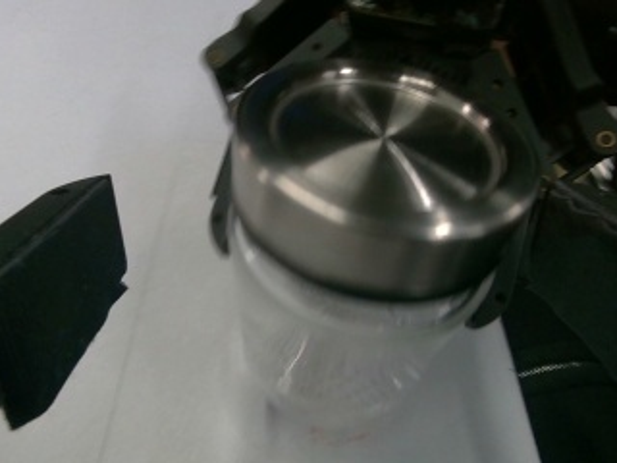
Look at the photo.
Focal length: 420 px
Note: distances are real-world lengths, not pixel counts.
What's the distance between the point at x=187, y=33 and the point at x=56, y=211?
365 mm.
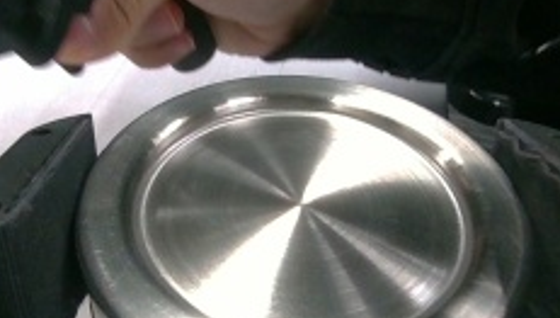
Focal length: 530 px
What's the distance between the round brushed-steel lid located at x=296, y=273 and the point at x=195, y=149?
33 mm.
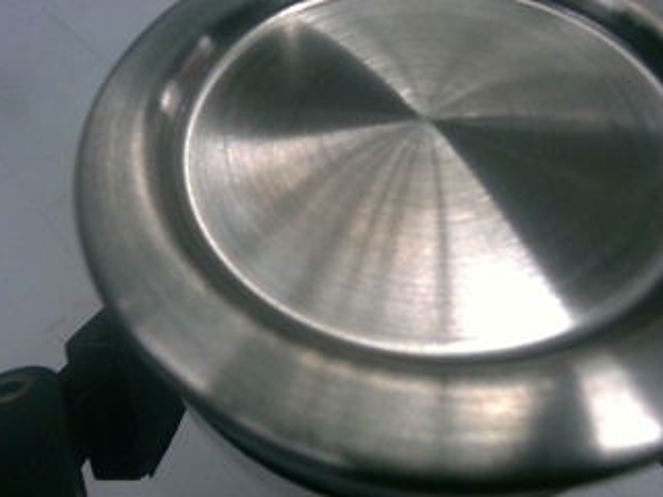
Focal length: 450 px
What's the distance between the point at x=81, y=367 and the point at x=52, y=276?
170 mm.
